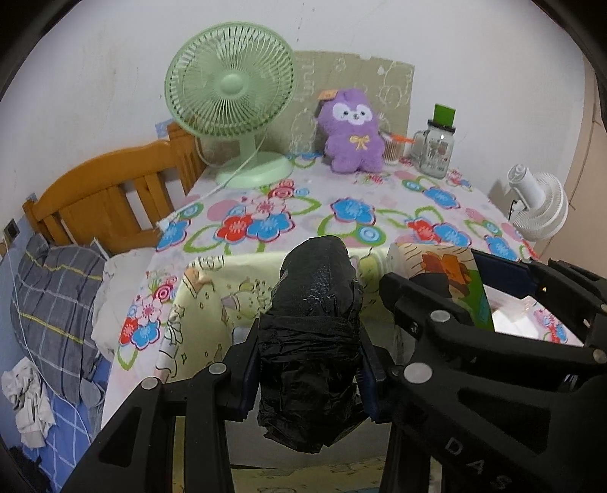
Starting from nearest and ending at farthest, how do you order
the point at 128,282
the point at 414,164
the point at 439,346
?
the point at 439,346 < the point at 128,282 < the point at 414,164

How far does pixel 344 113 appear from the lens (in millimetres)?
426

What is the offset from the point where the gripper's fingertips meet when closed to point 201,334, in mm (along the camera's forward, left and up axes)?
(19, 74, -14)

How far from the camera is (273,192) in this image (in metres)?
0.420

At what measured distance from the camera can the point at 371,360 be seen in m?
0.078

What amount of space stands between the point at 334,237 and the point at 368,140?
1.372 feet

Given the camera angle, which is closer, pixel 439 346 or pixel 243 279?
pixel 439 346

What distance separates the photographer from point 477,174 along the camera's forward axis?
627 millimetres

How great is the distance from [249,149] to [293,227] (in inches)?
9.10

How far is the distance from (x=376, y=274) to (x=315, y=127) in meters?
0.507

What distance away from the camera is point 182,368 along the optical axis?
0.381 ft

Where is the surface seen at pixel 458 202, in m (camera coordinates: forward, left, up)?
(0.411, -0.328, 0.135)

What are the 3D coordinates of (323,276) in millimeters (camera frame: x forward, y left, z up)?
(107, -8, -5)

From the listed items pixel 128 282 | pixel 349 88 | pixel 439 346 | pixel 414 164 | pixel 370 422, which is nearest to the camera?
pixel 439 346

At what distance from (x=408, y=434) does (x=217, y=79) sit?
407 millimetres

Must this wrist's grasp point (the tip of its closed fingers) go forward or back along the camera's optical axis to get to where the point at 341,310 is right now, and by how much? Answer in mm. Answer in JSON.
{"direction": "back", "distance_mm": 32}

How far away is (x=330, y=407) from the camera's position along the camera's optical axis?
76mm

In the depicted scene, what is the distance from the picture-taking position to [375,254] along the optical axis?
0.162 meters

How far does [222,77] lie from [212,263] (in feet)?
0.959

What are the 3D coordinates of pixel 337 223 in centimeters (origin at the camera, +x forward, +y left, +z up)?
(34.8, -4.7, 6.3)

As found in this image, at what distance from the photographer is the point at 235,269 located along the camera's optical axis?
0.531ft

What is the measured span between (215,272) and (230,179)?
0.343 metres

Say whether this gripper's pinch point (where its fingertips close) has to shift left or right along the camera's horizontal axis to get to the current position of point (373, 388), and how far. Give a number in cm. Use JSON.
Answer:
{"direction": "right", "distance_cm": 2.3}

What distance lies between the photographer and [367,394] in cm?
7.2

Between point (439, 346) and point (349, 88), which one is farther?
point (349, 88)

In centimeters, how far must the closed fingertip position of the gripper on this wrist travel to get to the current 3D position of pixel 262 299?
6.3

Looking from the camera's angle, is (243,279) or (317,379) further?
(243,279)
